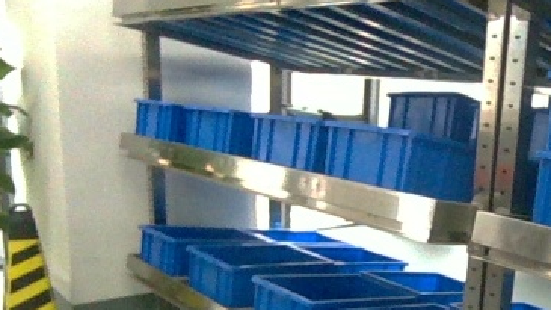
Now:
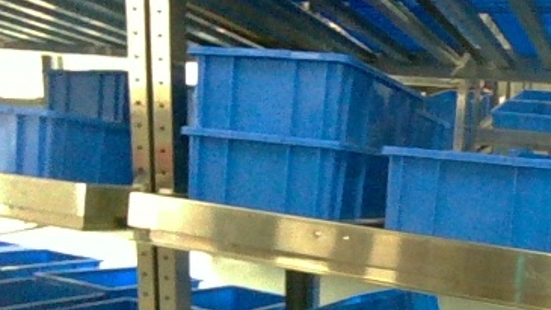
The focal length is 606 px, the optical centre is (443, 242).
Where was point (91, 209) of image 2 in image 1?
[437, 223]
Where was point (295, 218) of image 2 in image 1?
out of view
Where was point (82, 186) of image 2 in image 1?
[432, 201]
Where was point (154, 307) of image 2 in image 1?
out of view
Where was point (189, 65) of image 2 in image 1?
[537, 89]
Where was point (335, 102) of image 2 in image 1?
out of view
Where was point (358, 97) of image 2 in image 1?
out of view
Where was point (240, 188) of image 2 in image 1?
out of view
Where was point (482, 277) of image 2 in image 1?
out of view
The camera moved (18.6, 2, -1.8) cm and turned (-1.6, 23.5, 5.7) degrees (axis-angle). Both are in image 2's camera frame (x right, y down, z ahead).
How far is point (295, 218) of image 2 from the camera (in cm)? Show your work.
Match in image 1: out of view, so can't triangulate
Depth: about 112.6 cm
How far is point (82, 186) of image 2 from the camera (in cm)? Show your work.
Match in image 1: (432, 201)
Lens distortion: too large to triangulate
Depth: about 126.7 cm
